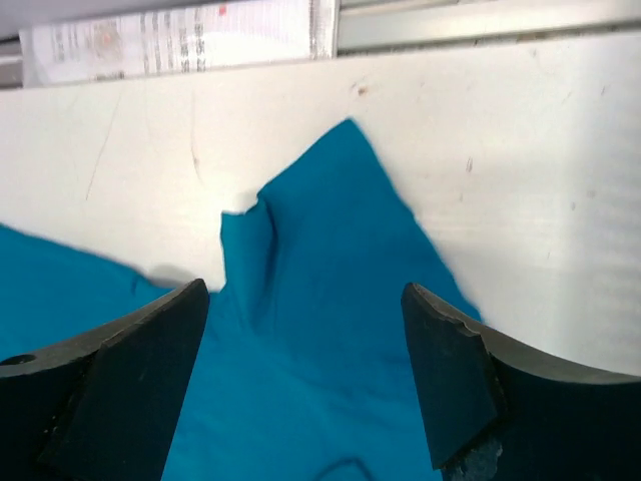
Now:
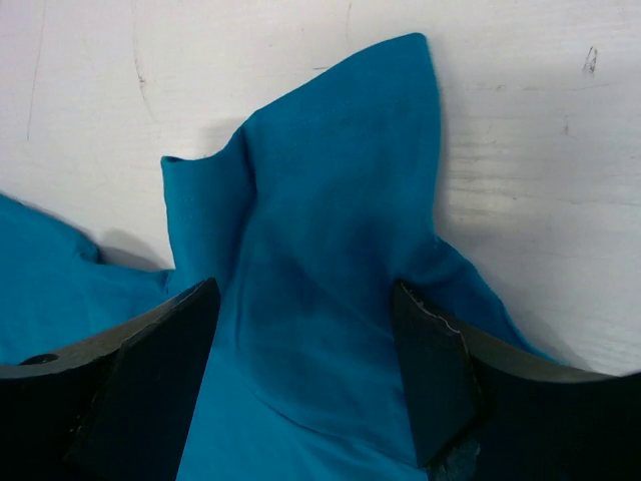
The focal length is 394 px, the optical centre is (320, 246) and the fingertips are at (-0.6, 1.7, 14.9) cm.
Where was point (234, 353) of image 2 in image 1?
[271, 342]
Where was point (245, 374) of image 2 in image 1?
[280, 356]
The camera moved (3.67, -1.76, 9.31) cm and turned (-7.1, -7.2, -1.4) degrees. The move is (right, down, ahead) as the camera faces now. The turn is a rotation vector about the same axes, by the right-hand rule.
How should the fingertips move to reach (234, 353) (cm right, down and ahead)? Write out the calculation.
Same point in image 1: (271, 342)
Lens distortion: small
Without the rotation = (271, 342) rotated by (7.1, 7.2, 1.4) degrees = (320, 290)
Parallax in x = 320 - 234 = 86 px
Pixels from centre = 320 - 320 = 0 px
Depth = (focal length × move right - pixels from centre × move ahead) / parallax = (394 × 3.67 - 0 × 9.31) / 86 = (1445.98 - 0) / 86 = 1445.98 / 86 = 16.8 cm
Right of the camera = (x - centre x) × depth / focal length = (234 - 320) × 16.8 / 394 = -3.7 cm
Down from the camera = (y - centre y) × depth / focal length = (353 - 246) × 16.8 / 394 = 4.6 cm
From the fingertips = (right, down, depth) - fingertips = (-3.7, 4.6, 16.8) - (-0.6, 1.7, 14.9) = (-3.1, 2.9, 1.9) cm
If I closed now, would that point be between the fingertips? no
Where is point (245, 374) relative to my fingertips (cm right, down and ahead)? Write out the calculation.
Same point in image 1: (280, 356)
Lens distortion: small
Without the rotation = (280, 356) rotated by (7.1, 7.2, 1.4) degrees = (328, 304)
Parallax in x = 328 - 245 = 83 px
Pixels from centre = 328 - 320 = 8 px
Depth = (focal length × move right - pixels from centre × move ahead) / parallax = (394 × 3.67 - 8 × 9.31) / 83 = (1445.98 - 74.48) / 83 = 1371.5 / 83 = 16.5 cm
Right of the camera = (x - centre x) × depth / focal length = (245 - 320) × 16.5 / 394 = -3.1 cm
Down from the camera = (y - centre y) × depth / focal length = (374 - 246) × 16.5 / 394 = 5.4 cm
From the fingertips = (right, down, depth) - fingertips = (-3.1, 5.4, 16.5) - (-0.6, 1.7, 14.9) = (-2.5, 3.7, 1.6) cm
If I closed now, would that point be between the fingertips? no
